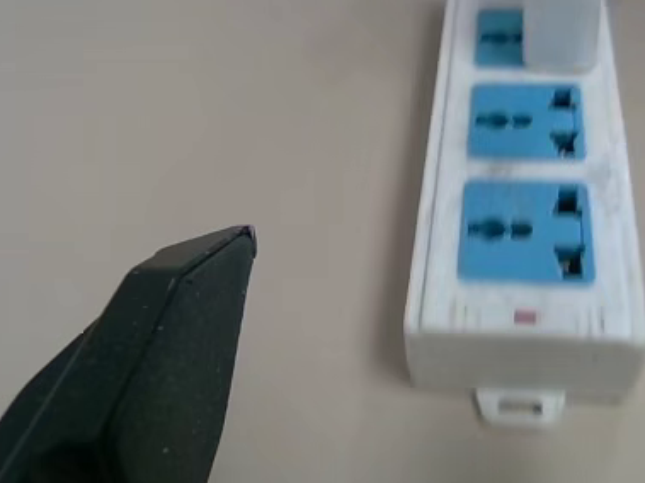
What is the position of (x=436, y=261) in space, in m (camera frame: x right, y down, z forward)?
(0.029, 0.005, 0.170)

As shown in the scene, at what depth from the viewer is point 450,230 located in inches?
6.89

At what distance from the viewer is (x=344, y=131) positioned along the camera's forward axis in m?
0.25

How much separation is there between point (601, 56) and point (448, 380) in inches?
4.44

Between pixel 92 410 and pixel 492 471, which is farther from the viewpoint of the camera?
pixel 492 471

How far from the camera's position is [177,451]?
77mm

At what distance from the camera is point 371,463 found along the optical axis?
0.17 m

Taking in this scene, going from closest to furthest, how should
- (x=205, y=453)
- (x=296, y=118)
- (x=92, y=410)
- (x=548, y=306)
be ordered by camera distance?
(x=92, y=410) → (x=205, y=453) → (x=548, y=306) → (x=296, y=118)

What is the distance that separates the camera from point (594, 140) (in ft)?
0.60

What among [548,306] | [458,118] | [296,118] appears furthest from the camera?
[296,118]

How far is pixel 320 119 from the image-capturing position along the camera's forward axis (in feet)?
0.84

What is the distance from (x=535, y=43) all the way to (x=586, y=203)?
5.8 cm

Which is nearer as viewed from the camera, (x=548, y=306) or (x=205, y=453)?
(x=205, y=453)

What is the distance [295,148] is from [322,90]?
32mm

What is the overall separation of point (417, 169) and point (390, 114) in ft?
0.10

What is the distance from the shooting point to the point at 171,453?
0.07m

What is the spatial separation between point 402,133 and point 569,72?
66 millimetres

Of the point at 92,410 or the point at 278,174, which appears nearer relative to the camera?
the point at 92,410

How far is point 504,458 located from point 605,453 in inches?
1.00

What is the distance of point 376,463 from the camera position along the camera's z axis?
174 mm

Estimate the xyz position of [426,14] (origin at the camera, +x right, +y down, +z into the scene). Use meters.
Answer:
(0.045, -0.099, 0.284)

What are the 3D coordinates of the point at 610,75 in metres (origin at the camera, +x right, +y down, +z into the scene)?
(0.089, -0.052, 0.196)

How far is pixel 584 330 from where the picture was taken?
0.15 metres
